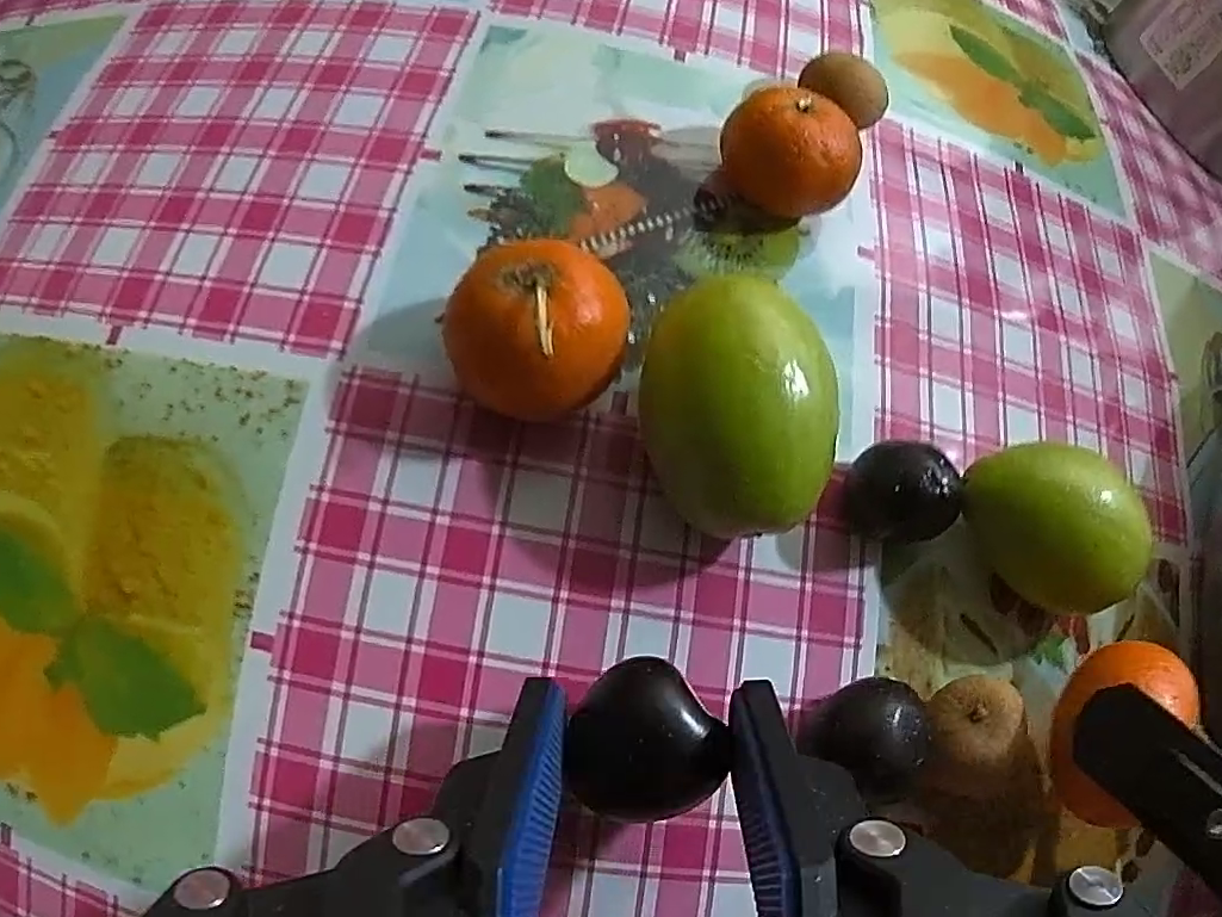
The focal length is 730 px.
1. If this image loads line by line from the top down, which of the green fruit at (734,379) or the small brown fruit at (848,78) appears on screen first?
the small brown fruit
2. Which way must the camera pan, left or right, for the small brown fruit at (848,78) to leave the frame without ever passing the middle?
left
